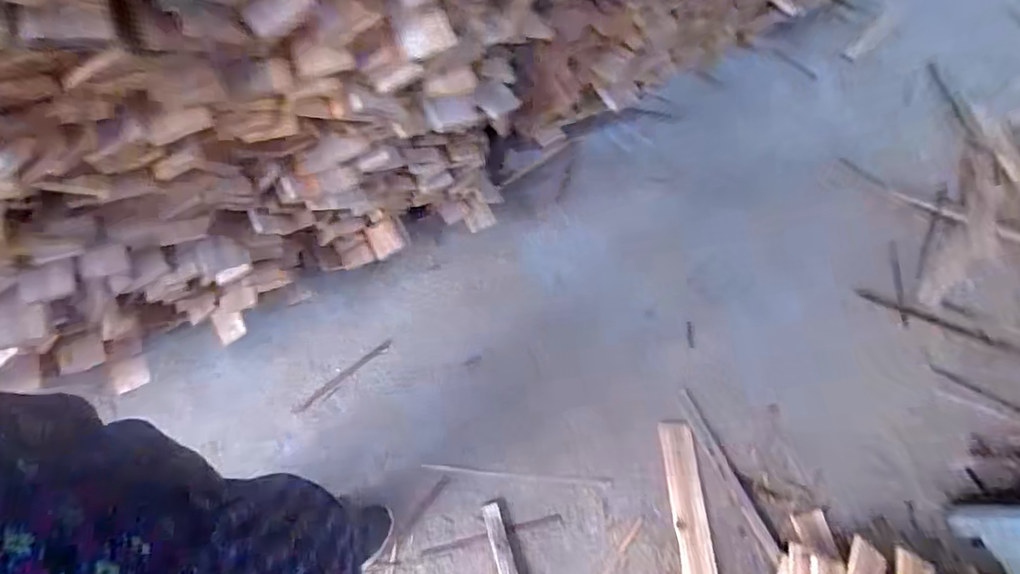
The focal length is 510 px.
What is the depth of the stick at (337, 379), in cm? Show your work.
Opposite edges: (294, 413), (391, 340)
True size ~ 33.0 cm
Size in the image = sqrt((391 - 294)**2 + (413 - 340)**2) = 121 px
Distance from the camera = focal length * true size / size in the image = 510 * 33.0 / 121 = 139.1 cm
